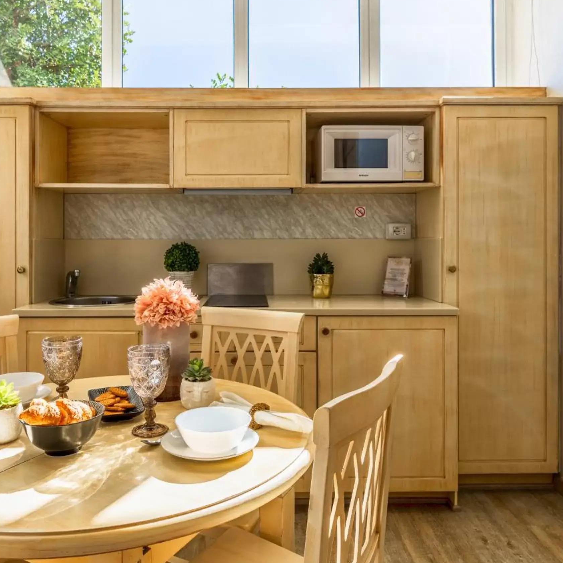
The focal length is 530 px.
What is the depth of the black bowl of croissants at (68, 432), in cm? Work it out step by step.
Endpoints: (20, 421), (104, 410)
Physical size: about 16.8 cm
Size in the image = sqrt((104 - 20)^2 + (421 - 410)^2) = 85 px
Distance from the camera = focal length * physical size / size in the image = 530 * 16.8 / 85 = 104.8 cm
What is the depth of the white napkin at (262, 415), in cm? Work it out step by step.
Endpoints: (213, 401), (311, 432)
Physical size: about 23.6 cm
Size in the image = sqrt((311 - 213)^2 + (432 - 401)^2) = 103 px
Distance from the camera = focal length * physical size / size in the image = 530 * 23.6 / 103 = 121.4 cm
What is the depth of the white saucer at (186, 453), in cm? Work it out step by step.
Endpoints: (160, 445), (258, 443)
Physical size: about 20.2 cm
Size in the image = sqrt((258 - 160)^2 + (445 - 443)^2) = 98 px
Distance from the camera = focal length * physical size / size in the image = 530 * 20.2 / 98 = 109.2 cm
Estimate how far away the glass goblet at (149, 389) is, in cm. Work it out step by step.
Endpoints: (148, 344), (148, 439)
Physical size: about 21.8 cm
Size in the image = 439 - 344 = 95 px
Distance from the camera = focal length * physical size / size in the image = 530 * 21.8 / 95 = 121.6 cm
